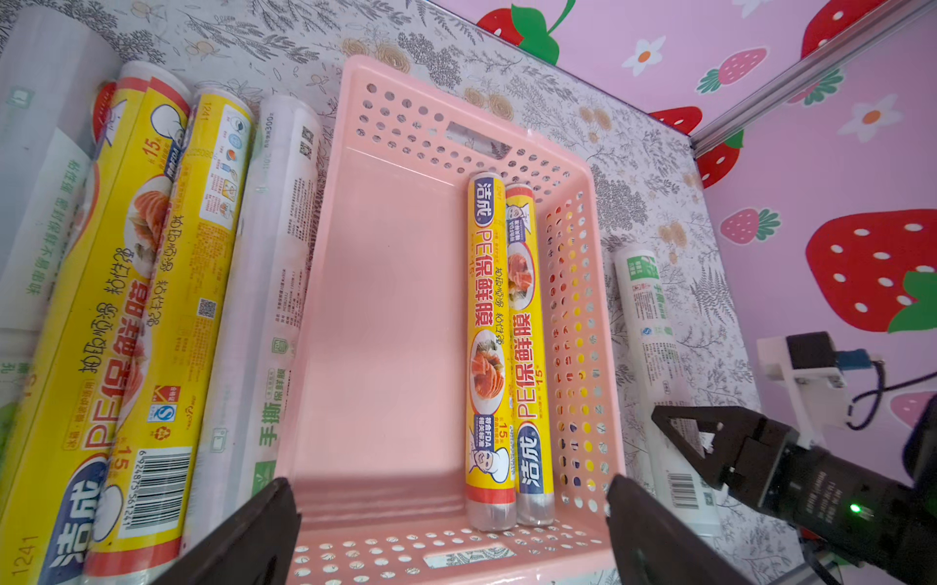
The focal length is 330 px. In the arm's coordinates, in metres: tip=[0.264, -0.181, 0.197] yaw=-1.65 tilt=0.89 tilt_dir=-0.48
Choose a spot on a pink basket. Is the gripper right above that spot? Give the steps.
Pink basket: pixel (372, 447)
Going straight down, the gripper lands at: (354, 448)
Offset right in the picture ≈ 0.014 m
Offset up in the picture ≈ 0.000 m
Picture right, in the arm's axes = (cos(yaw), sin(yaw)) = (cos(-1.65), sin(-1.65)) = (-0.079, -0.997)
Picture up, in the arm's axes = (-sin(yaw), cos(yaw)) = (0.997, -0.079)
Move = offset right × picture right + offset up × picture up = 0.014 × (-0.079, -0.997) + 0.000 × (0.997, -0.079) = (-0.001, -0.014) m
New position = tip + move = (0.264, -0.181) + (-0.001, -0.014) = (0.263, -0.195) m
Length of the move = √((-0.001)² + (-0.014)²) = 0.014 m
Lined up (within 0.02 m)? 0.014 < 0.02, so yes
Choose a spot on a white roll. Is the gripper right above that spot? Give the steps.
White roll: pixel (684, 494)
Going straight down, the gripper lands at: (354, 448)
Offset right in the picture ≈ 0.332 m
Offset up in the picture ≈ -0.051 m
Picture right, in the arm's axes = (cos(yaw), sin(yaw)) = (cos(-1.65), sin(-1.65)) = (-0.079, -0.997)
Picture up, in the arm's axes = (-sin(yaw), cos(yaw)) = (0.997, -0.079)
Move = offset right × picture right + offset up × picture up = 0.332 × (-0.079, -0.997) + (-0.051) × (0.997, -0.079) = (-0.077, -0.327) m
New position = tip + move = (0.264, -0.181) + (-0.077, -0.327) = (0.187, -0.508) m
Length of the move = √((-0.077)² + (-0.327)²) = 0.336 m
Lined up (within 0.02 m)? 0.336 ≥ 0.02, so no
